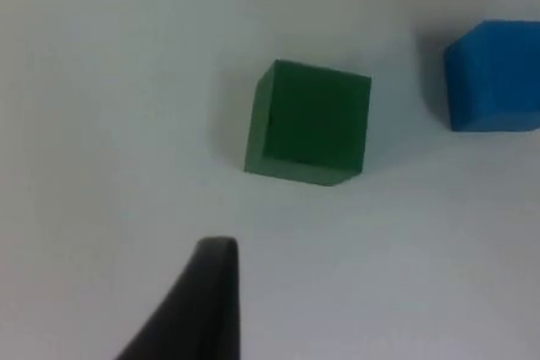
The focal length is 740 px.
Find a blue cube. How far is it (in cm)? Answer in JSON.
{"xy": [510, 75], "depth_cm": 38.1}
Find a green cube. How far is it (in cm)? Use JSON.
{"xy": [307, 121], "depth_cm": 35.2}
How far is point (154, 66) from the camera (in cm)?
39.6
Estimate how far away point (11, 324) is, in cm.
34.7
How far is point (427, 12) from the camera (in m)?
0.438
